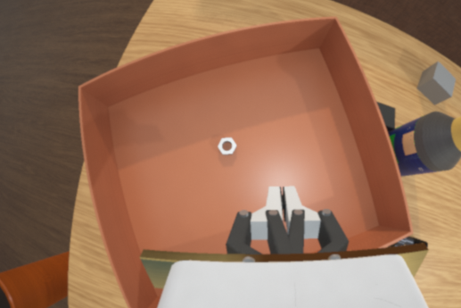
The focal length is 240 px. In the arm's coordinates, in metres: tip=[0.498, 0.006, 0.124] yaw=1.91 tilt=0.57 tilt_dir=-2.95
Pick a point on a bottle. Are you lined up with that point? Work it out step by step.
Bottle: pixel (434, 142)
Going straight down, the gripper lands at: (267, 195)
Error right in the image ≈ 0.134 m
Error up in the image ≈ 0.042 m
Image right, in the arm's axes = (cos(yaw), sin(yaw)) = (cos(1.91), sin(1.91)) = (-0.333, 0.943)
Image up, in the arm's axes = (-sin(yaw), cos(yaw)) = (-0.943, -0.333)
Move = error right * image right + error up * image up = 0.134 * (-0.333, 0.943) + 0.042 * (-0.943, -0.333) = (-0.084, 0.112) m
Goal = tip + move = (0.498, 0.006) + (-0.084, 0.112) = (0.414, 0.118) m
Length of the move = sqrt((-0.084)^2 + 0.112^2) = 0.140 m
Lined up (within 0.02 m)? 0.140 >= 0.02, so no
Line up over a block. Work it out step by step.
Block: pixel (436, 83)
Going straight down, the gripper lands at: (267, 195)
Error right in the image ≈ 0.219 m
Error up in the image ≈ 0.139 m
Image right, in the arm's axes = (cos(yaw), sin(yaw)) = (cos(1.91), sin(1.91)) = (-0.333, 0.943)
Image up, in the arm's axes = (-sin(yaw), cos(yaw)) = (-0.943, -0.333)
Move = error right * image right + error up * image up = 0.219 * (-0.333, 0.943) + 0.139 * (-0.943, -0.333) = (-0.204, 0.160) m
Goal = tip + move = (0.498, 0.006) + (-0.204, 0.160) = (0.294, 0.166) m
Length of the move = sqrt((-0.204)^2 + 0.160^2) = 0.259 m
Lined up before moving (within 0.02 m)? 0.259 >= 0.02, so no
